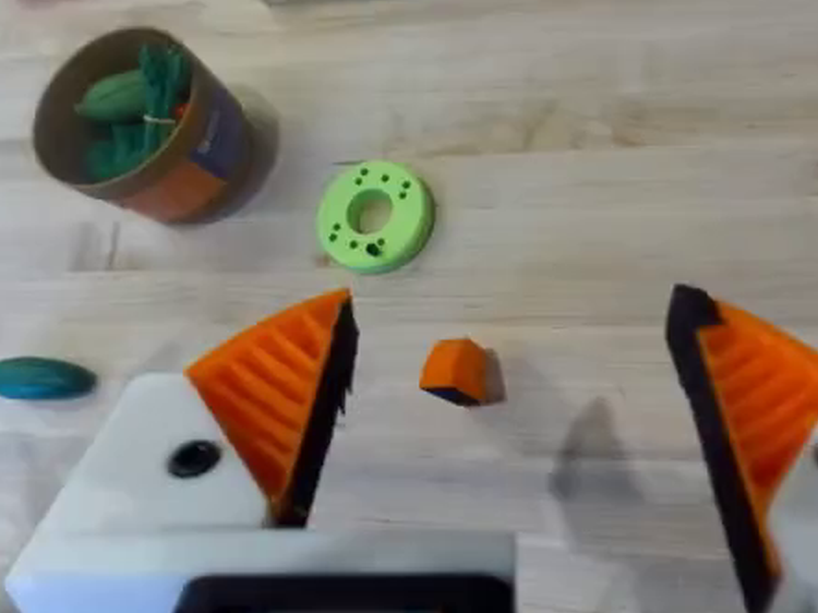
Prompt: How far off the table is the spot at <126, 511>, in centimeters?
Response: about 36.6 centimetres

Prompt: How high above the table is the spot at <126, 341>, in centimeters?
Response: about 0.0 centimetres

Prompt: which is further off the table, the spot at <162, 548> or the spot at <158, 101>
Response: the spot at <162, 548>

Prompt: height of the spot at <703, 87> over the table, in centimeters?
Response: about 0.0 centimetres

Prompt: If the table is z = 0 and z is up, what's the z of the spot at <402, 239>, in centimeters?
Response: about 2.0 centimetres

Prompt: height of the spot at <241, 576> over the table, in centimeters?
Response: about 37.0 centimetres

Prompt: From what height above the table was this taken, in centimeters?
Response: about 46.0 centimetres

